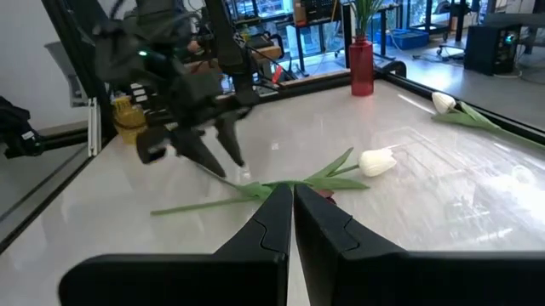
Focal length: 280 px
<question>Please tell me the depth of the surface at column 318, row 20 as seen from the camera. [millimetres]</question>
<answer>Roughly 3740 millimetres</answer>
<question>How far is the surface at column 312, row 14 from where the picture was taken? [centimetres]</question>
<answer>Roughly 373.0 centimetres</answer>
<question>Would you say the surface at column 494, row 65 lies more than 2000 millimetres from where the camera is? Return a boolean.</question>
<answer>True</answer>
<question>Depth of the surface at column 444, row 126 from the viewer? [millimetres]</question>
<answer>Roughly 456 millimetres</answer>
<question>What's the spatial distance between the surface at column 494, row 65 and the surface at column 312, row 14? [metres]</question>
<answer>Roughly 2.216 metres</answer>
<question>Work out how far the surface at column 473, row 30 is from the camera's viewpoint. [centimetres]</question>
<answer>Roughly 300.3 centimetres</answer>
